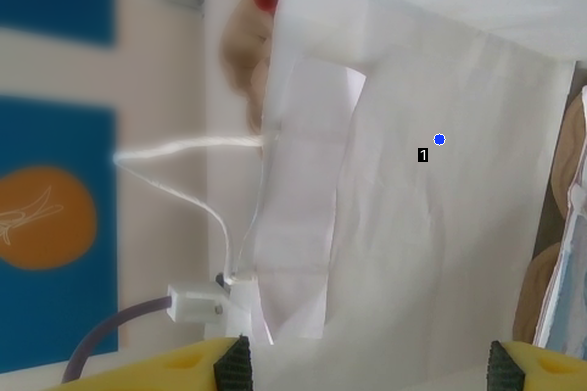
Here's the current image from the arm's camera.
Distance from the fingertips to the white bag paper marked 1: 18 centimeters.
